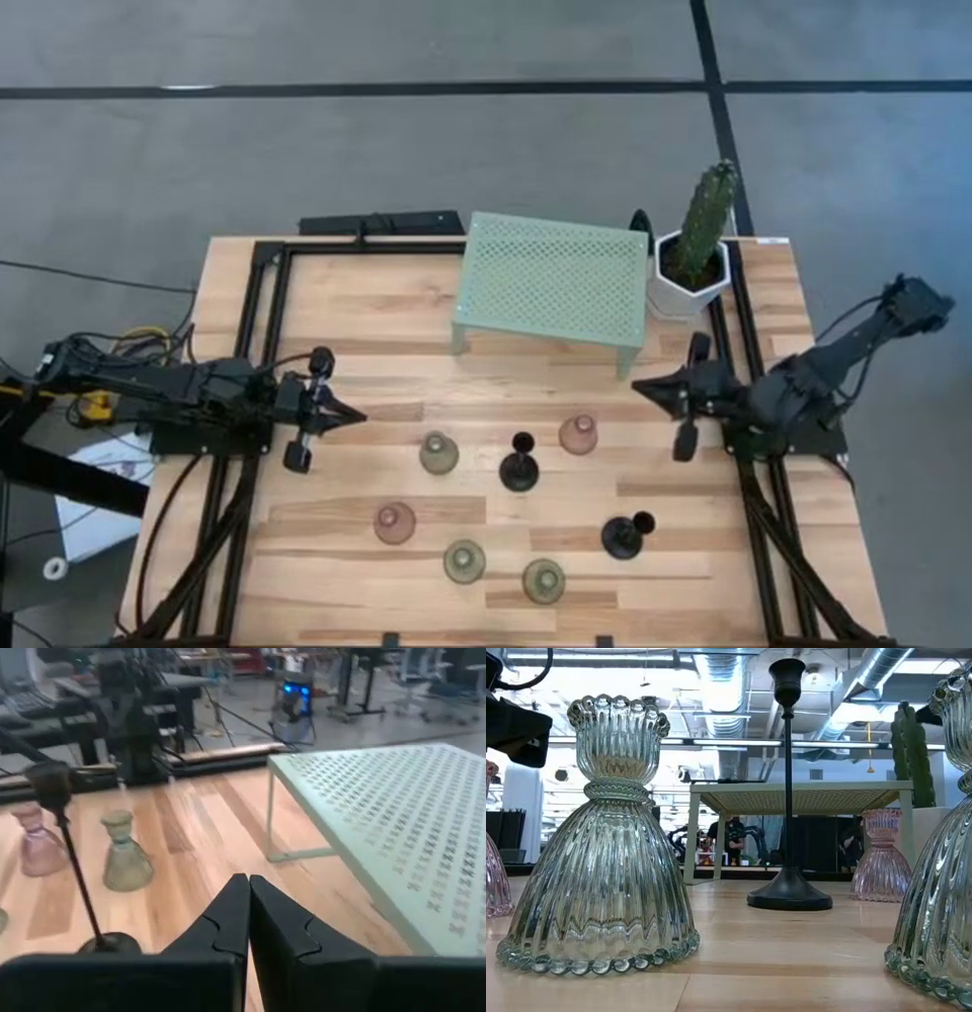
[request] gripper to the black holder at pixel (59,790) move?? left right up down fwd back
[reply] 4.7 inches left, 0.2 inches up and 4.9 inches forward
